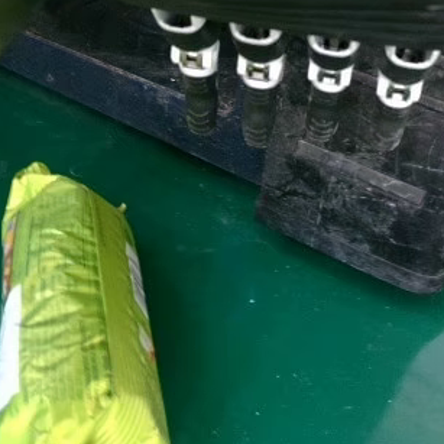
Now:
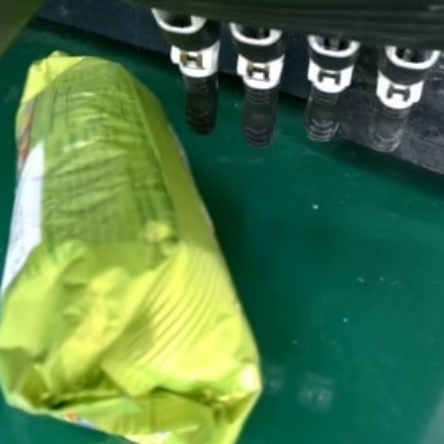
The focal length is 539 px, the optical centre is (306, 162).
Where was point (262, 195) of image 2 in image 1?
[207, 289]
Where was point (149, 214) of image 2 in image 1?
[93, 374]
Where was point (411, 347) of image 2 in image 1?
[306, 440]
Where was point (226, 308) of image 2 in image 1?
[148, 433]
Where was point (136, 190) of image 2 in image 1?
[85, 350]
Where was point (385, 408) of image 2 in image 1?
out of view
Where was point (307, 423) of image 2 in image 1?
out of view
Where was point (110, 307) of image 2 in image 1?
out of view
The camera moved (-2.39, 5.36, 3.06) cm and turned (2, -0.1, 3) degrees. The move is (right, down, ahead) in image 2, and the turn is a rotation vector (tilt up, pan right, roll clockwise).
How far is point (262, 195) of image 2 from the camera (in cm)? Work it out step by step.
In image 1: (207, 289)
Lens distortion: small
Without the rotation = (207, 289) rotated by (-2, 0.1, -3) degrees = (214, 314)
Parallax in y = 314 - 195 = 119 px
Pixels from centre = 314 - 162 = 152 px
Depth = (focal length * move down - pixels from centre * move ahead) / parallax = (539 * 5.36 - 152 * 3.06) / 119 = (2889.04 - 465.12) / 119 = 2423.92 / 119 = 20.4 cm
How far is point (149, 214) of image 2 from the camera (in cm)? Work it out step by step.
In image 1: (93, 374)
Lens distortion: too large to triangulate
Depth ≈ 9.7 cm
